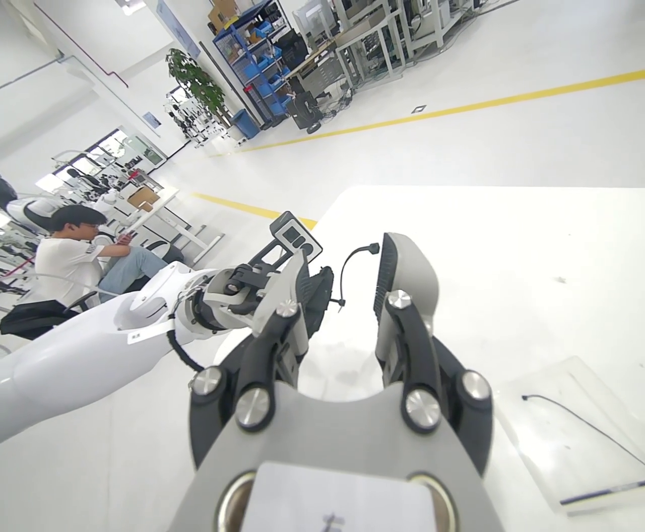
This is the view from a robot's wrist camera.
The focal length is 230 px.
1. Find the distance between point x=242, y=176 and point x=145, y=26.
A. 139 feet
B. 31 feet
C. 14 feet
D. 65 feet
C.
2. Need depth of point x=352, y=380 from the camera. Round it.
1 foot
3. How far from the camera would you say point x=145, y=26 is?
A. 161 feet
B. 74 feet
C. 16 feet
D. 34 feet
C.
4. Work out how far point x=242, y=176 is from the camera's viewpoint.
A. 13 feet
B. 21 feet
A.
